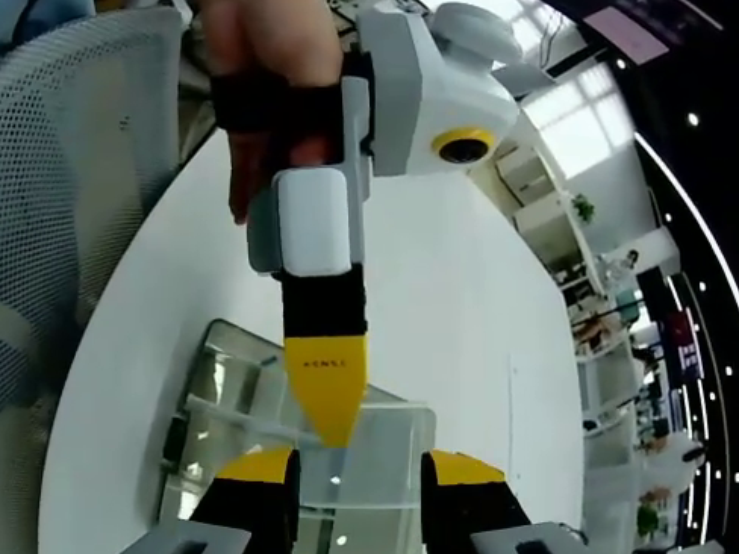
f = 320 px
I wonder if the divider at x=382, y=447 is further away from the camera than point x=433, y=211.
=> no
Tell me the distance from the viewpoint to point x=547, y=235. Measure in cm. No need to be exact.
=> Around 350cm.
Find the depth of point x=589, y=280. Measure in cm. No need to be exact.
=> Somewhere near 310cm.
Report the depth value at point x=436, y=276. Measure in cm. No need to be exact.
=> Depth: 47cm.
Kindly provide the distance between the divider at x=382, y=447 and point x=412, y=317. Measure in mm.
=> Looks like 176mm.
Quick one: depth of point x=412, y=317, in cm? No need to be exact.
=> Point x=412, y=317 sits about 39cm away.
